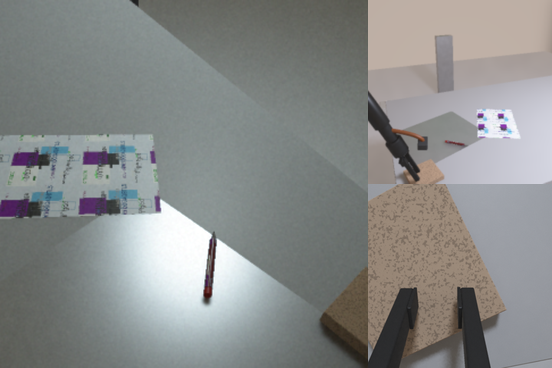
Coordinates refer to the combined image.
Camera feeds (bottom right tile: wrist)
> Say the depth of the box located at (407,256).
15.2 cm
> What distance separates the surface at (456,348) from the camera?
18.1 cm
> please estimate depth for the surface at (427,363)
18.2 cm
> What's the camera depth reading for the surface at (545,321)?
17.9 cm
> Estimate the camera's range to the surface at (507,244).
17.2 cm
> In this image, is the surface at (434,253) over 30 cm away from the camera? Reply YES or NO.
NO
> Does the surface at (491,228) fall at a range of less than 40 cm from the camera? Reply YES or NO.
YES
> What distance is the surface at (467,203) from the camera at?
16.9 cm
